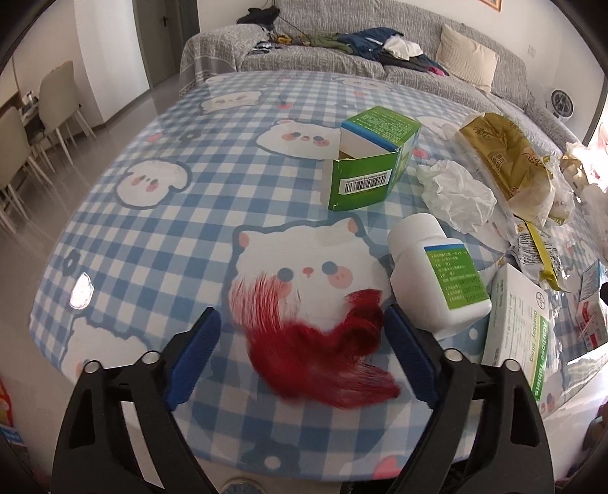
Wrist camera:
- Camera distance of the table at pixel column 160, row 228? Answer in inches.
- Its depth is about 6.4 in.
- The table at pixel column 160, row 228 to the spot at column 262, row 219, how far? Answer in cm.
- About 8.5 cm, straight-line.
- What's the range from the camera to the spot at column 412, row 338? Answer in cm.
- 8.4 cm or so.
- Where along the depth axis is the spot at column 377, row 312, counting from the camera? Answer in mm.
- It's 129 mm away.
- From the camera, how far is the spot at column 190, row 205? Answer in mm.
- It's 175 mm away.
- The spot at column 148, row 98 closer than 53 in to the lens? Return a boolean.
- False
